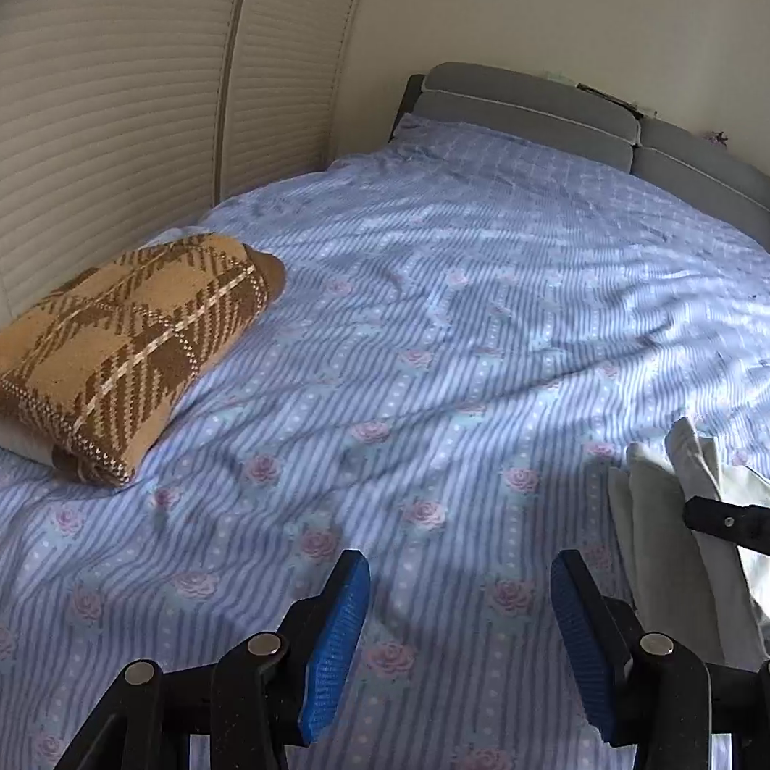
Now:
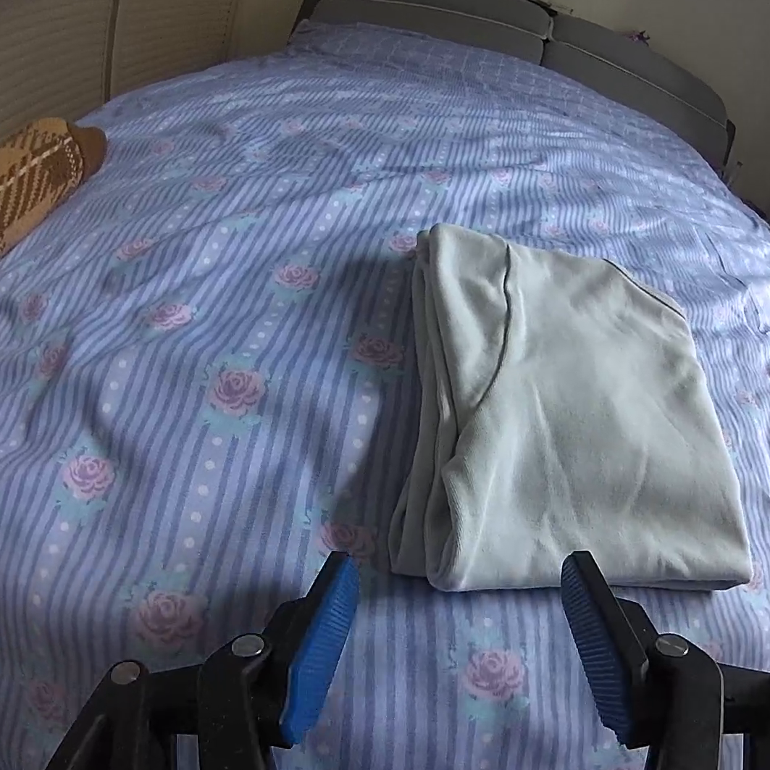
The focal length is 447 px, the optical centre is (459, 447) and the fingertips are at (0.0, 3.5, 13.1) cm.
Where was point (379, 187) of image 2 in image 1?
[570, 386]
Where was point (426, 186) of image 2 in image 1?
[604, 383]
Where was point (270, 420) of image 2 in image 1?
[537, 618]
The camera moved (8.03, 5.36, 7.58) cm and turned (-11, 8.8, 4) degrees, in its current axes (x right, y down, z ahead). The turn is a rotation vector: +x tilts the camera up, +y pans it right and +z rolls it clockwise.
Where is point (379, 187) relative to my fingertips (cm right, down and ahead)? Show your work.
Match in image 1: (570, 386)
Lens distortion: too large to triangulate
Estimated depth ≈ 25.3 cm
Right of the camera ≈ -5.2 cm
Down from the camera ≈ -17.0 cm
From the fingertips = (right, down, depth) - fingertips = (-5.2, -17.0, 25.3) - (0.0, 3.5, 13.1) = (-5.2, -20.5, 12.2) cm
Would the fingertips close on that exact spot? no
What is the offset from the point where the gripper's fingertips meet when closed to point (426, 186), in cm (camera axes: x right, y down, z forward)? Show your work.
Match in image 1: (604, 383)
Lens distortion: too large to triangulate
Estimated depth ≈ 26.8 cm
Right of the camera ≈ -2.3 cm
Down from the camera ≈ -17.9 cm
From the fingertips = (right, down, depth) - fingertips = (-2.3, -17.9, 26.8) - (0.0, 3.5, 13.1) = (-2.3, -21.4, 13.7) cm
Would the fingertips close on that exact spot? no
